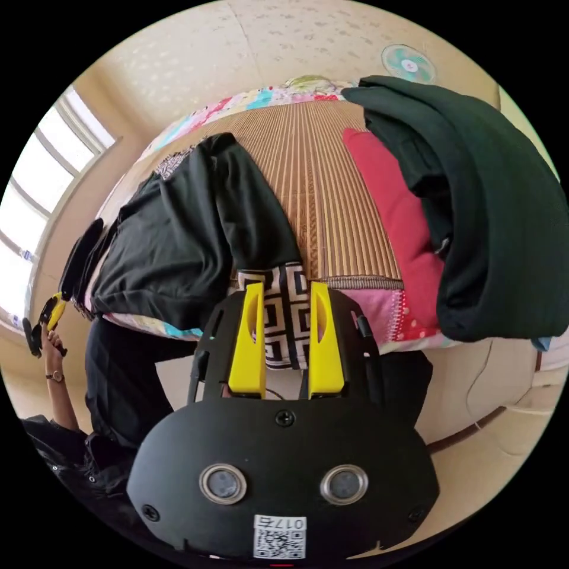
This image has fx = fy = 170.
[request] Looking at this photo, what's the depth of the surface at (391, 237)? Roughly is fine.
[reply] 6 in
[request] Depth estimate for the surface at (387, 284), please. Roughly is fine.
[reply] 6 in
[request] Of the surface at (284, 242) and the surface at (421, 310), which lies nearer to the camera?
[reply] The surface at (421, 310)
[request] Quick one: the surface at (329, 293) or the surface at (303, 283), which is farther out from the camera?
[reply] The surface at (303, 283)
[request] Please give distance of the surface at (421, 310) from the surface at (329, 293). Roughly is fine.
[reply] 4 in
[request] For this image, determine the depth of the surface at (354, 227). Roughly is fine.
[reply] 7 in
